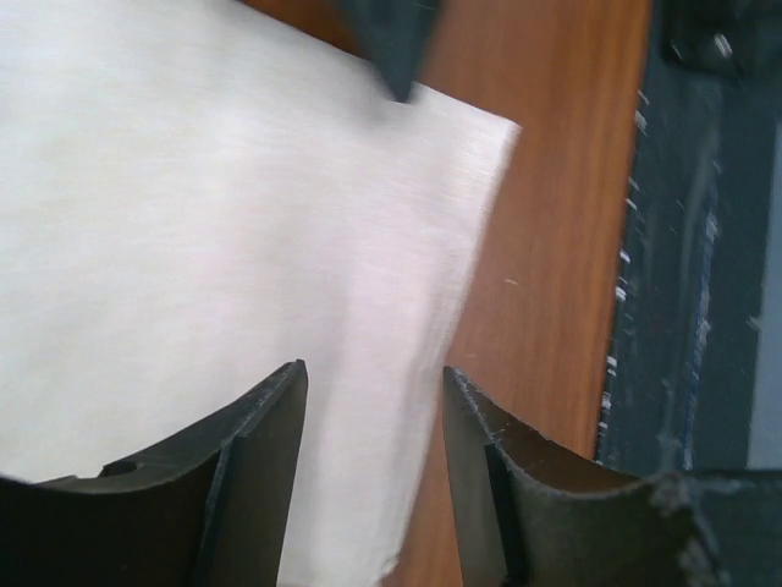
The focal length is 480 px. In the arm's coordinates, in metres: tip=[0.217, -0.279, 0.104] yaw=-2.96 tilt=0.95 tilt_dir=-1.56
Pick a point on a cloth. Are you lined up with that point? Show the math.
Cloth: pixel (226, 210)
Where the gripper would land if it went straight down: (336, 362)
Error right in the picture: about -0.055 m
Error up in the picture: about 0.073 m
Picture right, in the arm's axes = (cos(yaw), sin(yaw)) = (cos(-2.96), sin(-2.96)) = (-0.984, -0.181)
Picture up, in the arm's axes = (-sin(yaw), cos(yaw)) = (0.181, -0.984)
Move = error right * picture right + error up * picture up = -0.055 * (-0.984, -0.181) + 0.073 * (0.181, -0.984) = (0.067, -0.062) m
Target = tip + move = (0.217, -0.279) + (0.067, -0.062) = (0.284, -0.341) m
Distance to move = sqrt(0.067^2 + (-0.062)^2) = 0.091 m
Lined up (within 0.02 m)? 0.091 >= 0.02, so no
